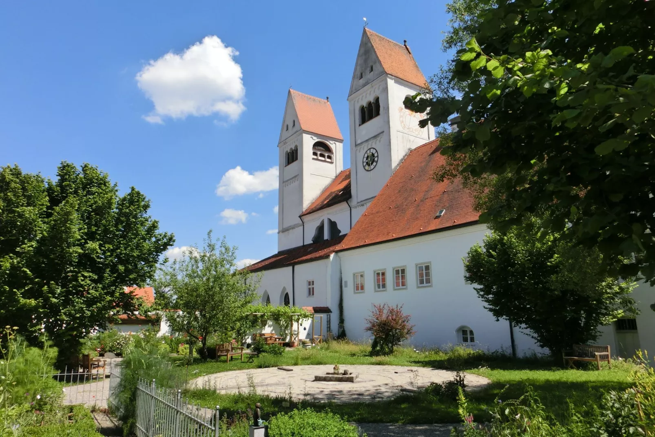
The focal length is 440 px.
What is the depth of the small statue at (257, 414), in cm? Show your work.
Opposite edges: (257, 402), (257, 426)
True span ≈ 26.1 cm
Span in pixels = 426 − 402 = 24 px
Depth = focal length × true span ÷ span in pixels = 440 × 26.1 ÷ 24 = 478.5 cm
